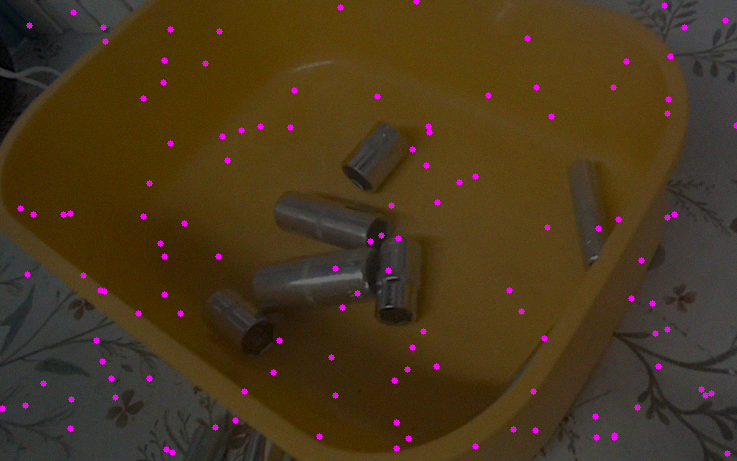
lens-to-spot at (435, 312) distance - 0.253 metres
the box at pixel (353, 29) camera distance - 0.330 metres
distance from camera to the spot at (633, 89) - 0.214 metres
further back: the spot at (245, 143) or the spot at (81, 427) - The spot at (245, 143)
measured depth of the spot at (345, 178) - 0.311 metres
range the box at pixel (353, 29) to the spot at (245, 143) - 0.075 metres
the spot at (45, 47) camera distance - 0.482 metres
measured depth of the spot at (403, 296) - 0.247 metres
